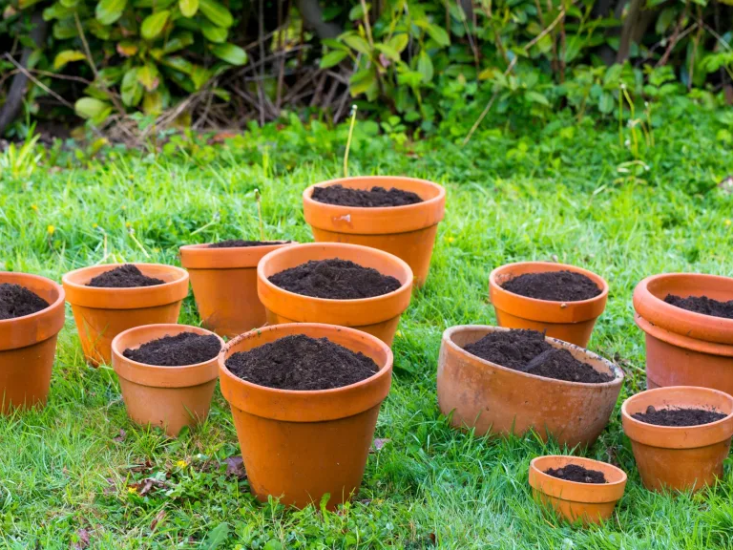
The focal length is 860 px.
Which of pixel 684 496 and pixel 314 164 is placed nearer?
pixel 684 496

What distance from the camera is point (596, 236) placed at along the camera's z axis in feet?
13.7

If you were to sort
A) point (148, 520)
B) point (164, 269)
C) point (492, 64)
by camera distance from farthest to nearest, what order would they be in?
point (492, 64)
point (164, 269)
point (148, 520)

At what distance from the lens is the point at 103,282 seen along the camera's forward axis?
2.97 metres

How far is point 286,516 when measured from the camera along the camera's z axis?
89.7 inches

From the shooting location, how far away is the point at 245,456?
2305mm

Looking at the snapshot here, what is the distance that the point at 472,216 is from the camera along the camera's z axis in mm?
4350

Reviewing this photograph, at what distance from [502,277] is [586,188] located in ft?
6.19

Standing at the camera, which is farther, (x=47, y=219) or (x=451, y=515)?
(x=47, y=219)

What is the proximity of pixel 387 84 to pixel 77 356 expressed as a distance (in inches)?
129

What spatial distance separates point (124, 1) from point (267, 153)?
139 centimetres

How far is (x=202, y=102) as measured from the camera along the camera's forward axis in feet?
20.1

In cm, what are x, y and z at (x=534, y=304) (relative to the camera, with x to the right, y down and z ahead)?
(57, 10, 295)

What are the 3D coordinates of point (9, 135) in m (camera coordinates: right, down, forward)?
(-2.49, -0.97, 5.99)

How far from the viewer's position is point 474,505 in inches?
91.7

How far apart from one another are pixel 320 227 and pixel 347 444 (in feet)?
4.14

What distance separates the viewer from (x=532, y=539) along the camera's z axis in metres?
2.21

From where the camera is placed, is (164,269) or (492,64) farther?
(492,64)

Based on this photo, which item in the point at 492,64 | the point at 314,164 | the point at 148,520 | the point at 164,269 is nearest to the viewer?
the point at 148,520

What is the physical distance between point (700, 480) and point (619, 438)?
1.10 feet

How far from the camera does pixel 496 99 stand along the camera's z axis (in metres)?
5.47

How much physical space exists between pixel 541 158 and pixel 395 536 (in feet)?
11.2

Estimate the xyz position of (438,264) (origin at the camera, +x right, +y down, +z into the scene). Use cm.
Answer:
(31, -5, 378)
